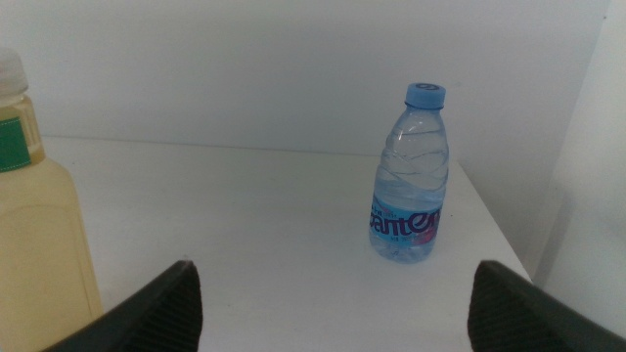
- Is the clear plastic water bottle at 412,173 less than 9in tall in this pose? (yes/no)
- yes
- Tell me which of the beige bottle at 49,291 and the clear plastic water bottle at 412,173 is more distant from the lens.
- the clear plastic water bottle
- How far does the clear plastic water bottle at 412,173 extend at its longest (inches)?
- about 6.4in
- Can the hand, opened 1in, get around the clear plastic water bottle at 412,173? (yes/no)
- no
